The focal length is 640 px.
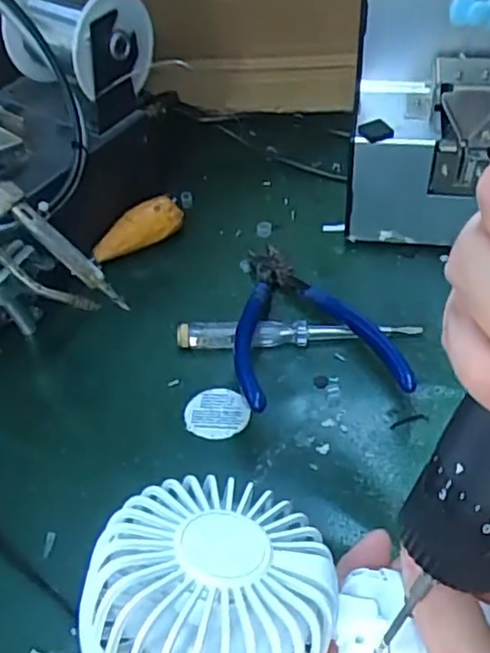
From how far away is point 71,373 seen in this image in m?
0.378

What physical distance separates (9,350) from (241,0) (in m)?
0.311

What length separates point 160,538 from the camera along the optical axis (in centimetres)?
21.8

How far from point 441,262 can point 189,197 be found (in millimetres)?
181

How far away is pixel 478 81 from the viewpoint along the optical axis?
356mm

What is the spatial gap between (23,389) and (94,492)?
0.282 feet

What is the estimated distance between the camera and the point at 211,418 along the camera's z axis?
0.345 metres

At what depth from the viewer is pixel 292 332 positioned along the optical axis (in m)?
0.373

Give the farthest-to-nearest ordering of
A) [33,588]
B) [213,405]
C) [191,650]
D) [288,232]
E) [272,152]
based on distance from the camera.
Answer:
1. [272,152]
2. [288,232]
3. [213,405]
4. [33,588]
5. [191,650]

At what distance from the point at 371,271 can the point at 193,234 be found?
0.406ft

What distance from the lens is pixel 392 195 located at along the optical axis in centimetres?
39.1

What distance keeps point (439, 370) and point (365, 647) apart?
17.6 cm

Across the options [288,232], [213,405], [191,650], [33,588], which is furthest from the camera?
[288,232]

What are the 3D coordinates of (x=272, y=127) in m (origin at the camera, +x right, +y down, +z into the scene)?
(0.021, -0.153, 0.502)

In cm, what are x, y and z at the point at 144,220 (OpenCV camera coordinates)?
(-6.5, -6.8, 42.3)

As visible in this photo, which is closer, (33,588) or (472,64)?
(33,588)

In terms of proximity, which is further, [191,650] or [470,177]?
[470,177]

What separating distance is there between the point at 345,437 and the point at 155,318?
13.9 centimetres

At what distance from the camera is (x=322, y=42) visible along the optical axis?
0.520m

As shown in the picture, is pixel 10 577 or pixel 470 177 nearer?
pixel 10 577

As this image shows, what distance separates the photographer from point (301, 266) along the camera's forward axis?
1.347 ft

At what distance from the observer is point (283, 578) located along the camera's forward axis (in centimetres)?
21.3

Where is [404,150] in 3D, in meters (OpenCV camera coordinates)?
(0.091, -0.100, 0.366)
